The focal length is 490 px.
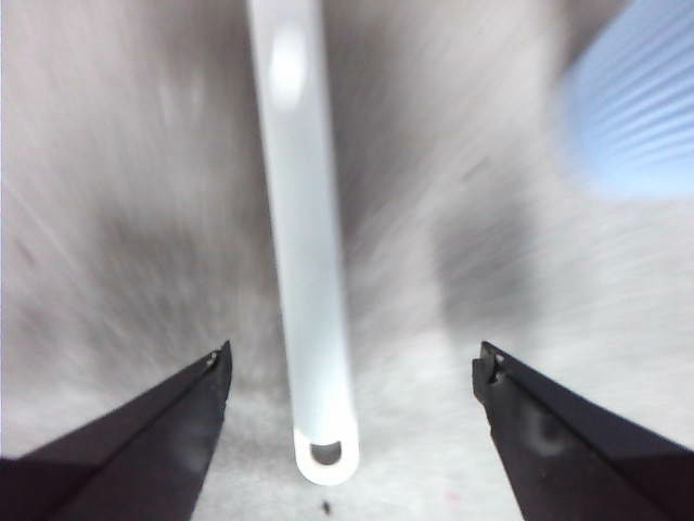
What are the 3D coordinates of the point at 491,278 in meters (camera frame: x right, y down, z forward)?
(0.048, 0.006, 0.171)

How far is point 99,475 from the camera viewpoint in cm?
7.5

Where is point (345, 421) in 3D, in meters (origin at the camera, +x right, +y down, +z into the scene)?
(-0.003, 0.052, 0.160)

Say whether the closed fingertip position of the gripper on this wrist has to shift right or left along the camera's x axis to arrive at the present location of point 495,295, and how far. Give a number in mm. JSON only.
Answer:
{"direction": "right", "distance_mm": 49}

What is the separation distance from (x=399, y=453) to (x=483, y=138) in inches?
4.38

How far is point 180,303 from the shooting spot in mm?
158

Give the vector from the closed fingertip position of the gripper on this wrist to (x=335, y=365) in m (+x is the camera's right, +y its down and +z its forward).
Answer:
(-0.006, 0.005, 0.017)

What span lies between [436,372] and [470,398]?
0.049ft

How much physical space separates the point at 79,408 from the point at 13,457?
24 millimetres

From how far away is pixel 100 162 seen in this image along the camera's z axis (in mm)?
155

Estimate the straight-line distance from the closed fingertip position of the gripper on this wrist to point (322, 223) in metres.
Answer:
0.041

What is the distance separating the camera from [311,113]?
144mm

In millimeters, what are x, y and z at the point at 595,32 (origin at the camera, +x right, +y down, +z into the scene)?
(85, -81, 174)

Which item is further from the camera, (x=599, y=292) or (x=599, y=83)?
(x=599, y=292)

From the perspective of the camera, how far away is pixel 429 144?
169 millimetres

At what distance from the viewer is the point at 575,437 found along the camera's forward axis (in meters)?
0.086

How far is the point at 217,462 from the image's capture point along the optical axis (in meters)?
0.159

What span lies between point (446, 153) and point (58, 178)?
0.125 meters

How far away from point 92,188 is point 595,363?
0.179 m

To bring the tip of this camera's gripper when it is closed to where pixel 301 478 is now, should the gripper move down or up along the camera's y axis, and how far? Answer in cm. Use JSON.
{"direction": "down", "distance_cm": 4.4}

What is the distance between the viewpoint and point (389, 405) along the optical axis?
166 millimetres

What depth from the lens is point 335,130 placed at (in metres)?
0.165

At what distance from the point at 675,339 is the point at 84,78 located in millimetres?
220

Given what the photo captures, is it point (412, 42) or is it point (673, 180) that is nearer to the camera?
point (673, 180)
